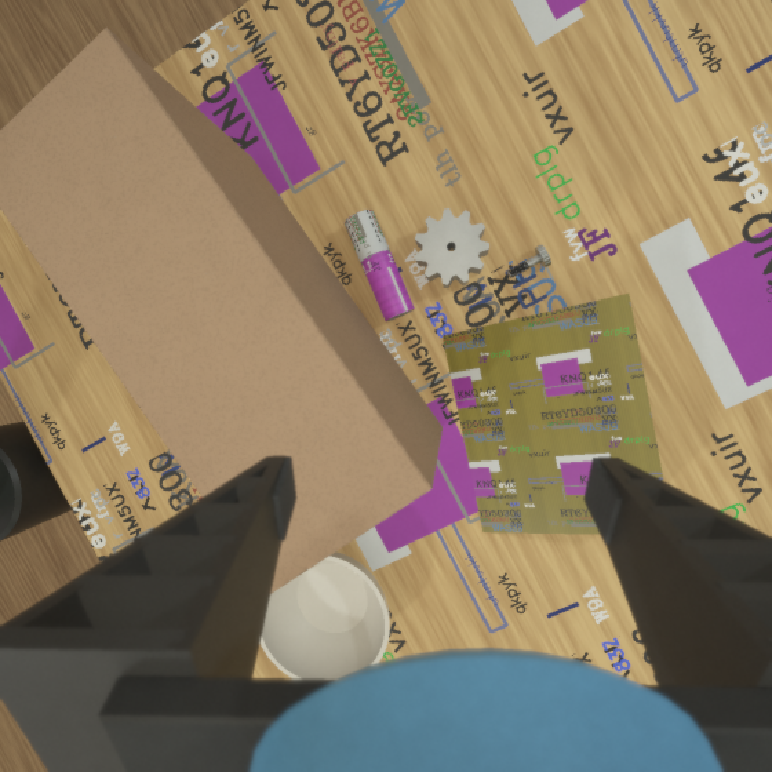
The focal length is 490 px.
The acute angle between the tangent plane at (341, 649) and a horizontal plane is 50°.
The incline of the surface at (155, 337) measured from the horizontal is 0°.
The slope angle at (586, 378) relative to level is 24°.
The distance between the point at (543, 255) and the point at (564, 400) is 3.6 inches.
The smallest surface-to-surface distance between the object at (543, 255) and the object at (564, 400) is 1.0 inches.
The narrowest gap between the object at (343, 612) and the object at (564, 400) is 3.1 inches.
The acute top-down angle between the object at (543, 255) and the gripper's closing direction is 28°.
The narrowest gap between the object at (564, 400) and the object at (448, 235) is 1.1 inches.
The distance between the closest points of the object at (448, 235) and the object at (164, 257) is 1.9 inches.
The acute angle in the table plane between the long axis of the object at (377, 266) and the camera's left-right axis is 67°.
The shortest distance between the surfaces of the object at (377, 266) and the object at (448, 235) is 0.5 inches.
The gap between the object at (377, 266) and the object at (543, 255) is 2.5 inches.
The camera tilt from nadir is 10°.
